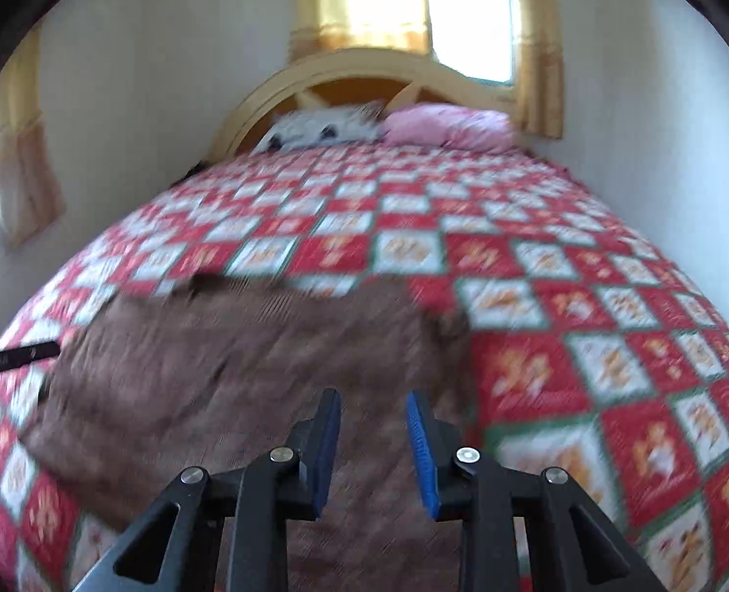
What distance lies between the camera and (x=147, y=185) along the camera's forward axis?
5.018ft

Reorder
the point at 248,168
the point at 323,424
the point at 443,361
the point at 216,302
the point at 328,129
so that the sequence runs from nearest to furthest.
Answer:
the point at 323,424 < the point at 443,361 < the point at 216,302 < the point at 248,168 < the point at 328,129

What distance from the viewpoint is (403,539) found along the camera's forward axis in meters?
0.104

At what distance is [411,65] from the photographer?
4.010 feet

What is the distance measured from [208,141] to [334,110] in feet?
2.951

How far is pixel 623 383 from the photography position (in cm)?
17.4

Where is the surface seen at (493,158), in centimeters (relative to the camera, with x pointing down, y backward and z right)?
(-52.9, -97.8, 48.0)

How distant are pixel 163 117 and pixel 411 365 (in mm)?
2304

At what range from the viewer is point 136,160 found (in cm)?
139.2

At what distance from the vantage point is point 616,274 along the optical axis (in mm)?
327

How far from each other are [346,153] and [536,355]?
98.4 centimetres

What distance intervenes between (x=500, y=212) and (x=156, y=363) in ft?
1.831

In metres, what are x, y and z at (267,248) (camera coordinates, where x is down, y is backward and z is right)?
(-0.067, -0.396, -0.133)

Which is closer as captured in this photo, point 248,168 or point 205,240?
point 205,240

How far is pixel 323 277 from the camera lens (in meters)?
0.329

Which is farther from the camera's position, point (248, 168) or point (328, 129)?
point (328, 129)

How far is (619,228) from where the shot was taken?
0.478 metres
